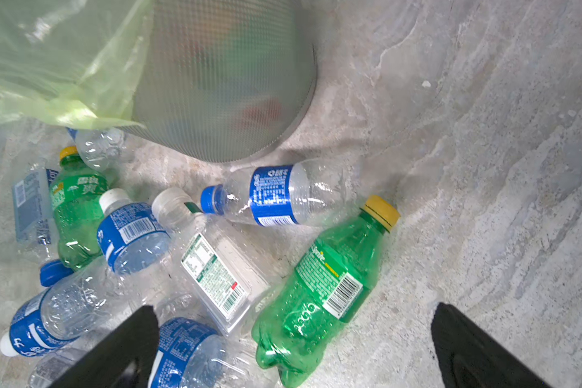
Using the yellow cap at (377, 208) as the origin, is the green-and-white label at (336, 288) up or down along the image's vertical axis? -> down
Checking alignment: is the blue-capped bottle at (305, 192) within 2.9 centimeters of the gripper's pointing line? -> Nope.
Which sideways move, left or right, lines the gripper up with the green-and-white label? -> right
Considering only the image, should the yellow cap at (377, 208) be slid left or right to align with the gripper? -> left
